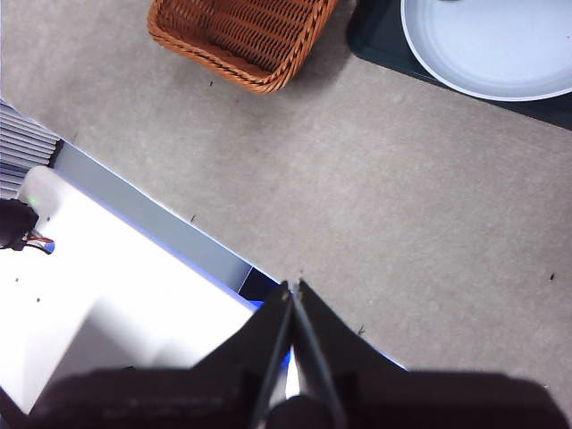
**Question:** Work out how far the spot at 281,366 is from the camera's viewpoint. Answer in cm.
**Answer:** Looks like 10.1 cm.

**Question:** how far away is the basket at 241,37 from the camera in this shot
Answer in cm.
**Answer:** 44.1 cm, roughly.

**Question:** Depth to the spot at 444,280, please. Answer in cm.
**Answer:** 34.7 cm, roughly.

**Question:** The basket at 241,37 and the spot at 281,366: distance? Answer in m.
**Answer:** My estimate is 0.415 m.

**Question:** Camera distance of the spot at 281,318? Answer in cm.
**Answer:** It's 10.1 cm away.

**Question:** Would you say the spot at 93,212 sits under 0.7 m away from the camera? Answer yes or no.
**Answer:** yes

